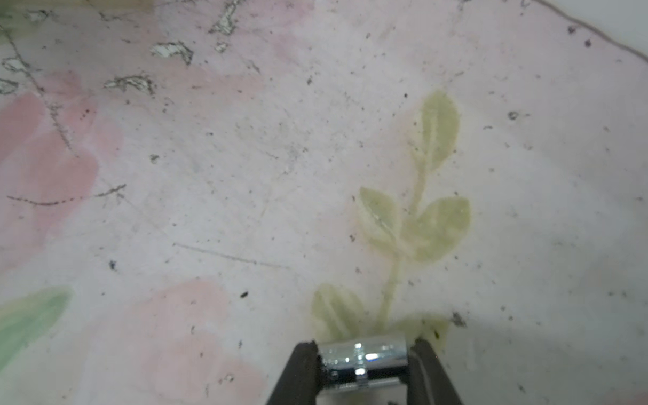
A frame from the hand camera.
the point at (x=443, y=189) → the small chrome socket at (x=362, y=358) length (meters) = 0.052
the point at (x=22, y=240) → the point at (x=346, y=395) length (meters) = 0.125
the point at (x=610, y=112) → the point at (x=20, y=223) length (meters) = 0.207
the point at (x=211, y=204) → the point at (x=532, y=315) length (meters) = 0.107
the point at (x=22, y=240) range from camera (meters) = 0.141
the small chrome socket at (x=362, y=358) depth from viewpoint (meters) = 0.100
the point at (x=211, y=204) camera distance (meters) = 0.128
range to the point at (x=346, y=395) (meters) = 0.111
